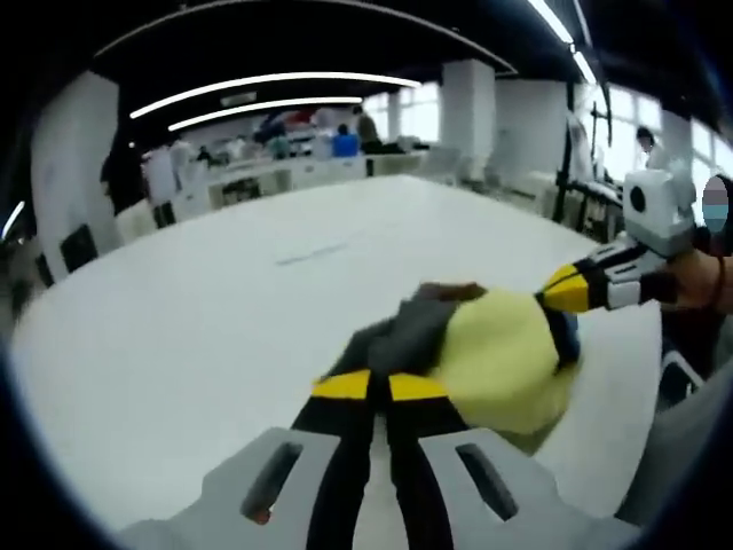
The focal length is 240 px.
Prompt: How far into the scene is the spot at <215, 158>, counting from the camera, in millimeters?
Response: 4322 mm.

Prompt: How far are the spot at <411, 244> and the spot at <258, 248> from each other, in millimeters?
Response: 317 mm.

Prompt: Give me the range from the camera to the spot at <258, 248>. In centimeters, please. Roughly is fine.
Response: 47 cm.

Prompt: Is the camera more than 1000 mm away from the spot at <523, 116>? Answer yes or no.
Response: Yes.

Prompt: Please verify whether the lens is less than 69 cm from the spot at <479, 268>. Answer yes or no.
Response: Yes.

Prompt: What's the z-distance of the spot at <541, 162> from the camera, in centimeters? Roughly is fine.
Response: 342 cm.

